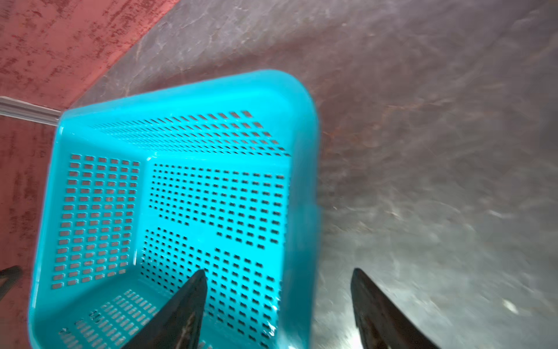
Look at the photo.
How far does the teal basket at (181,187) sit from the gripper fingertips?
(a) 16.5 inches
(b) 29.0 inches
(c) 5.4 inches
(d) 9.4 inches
(d)
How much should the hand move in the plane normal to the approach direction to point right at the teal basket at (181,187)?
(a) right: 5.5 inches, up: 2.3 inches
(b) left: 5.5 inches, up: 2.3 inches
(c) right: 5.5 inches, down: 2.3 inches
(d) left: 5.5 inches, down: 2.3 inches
(d)
